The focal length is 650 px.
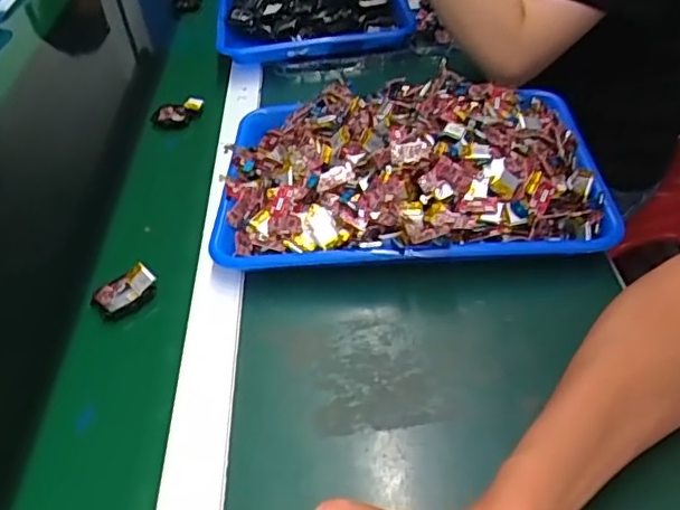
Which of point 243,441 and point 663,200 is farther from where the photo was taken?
point 663,200

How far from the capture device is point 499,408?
16.84 inches

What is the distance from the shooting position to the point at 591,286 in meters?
0.495

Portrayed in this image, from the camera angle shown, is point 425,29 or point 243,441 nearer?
point 243,441

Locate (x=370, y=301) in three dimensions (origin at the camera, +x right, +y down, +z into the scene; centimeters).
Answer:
(2.4, 3.7, 51.9)

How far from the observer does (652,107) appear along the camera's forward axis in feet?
2.702

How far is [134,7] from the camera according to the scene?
1.825m

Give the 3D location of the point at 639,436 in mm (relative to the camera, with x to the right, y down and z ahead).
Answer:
(169, 103, 369)

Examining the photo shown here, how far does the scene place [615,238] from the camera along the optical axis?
50.2 centimetres

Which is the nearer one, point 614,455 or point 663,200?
point 614,455

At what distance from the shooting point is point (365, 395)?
44.7 cm

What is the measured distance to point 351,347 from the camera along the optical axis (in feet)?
1.579

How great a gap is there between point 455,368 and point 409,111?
0.270 m

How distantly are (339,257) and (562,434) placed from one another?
0.228m

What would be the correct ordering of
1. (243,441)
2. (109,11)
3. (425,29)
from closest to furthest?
(243,441), (425,29), (109,11)

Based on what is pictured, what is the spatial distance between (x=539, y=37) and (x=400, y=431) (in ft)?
1.665

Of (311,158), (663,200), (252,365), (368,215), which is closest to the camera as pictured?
(252,365)

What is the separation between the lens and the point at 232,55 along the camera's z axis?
78.5 centimetres

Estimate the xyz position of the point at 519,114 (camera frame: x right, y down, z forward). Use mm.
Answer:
(157, -123, 571)

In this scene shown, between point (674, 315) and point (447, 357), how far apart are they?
149mm

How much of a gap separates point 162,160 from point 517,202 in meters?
0.394

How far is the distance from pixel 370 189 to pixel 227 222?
12.8 cm

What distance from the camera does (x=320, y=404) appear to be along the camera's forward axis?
1.466ft
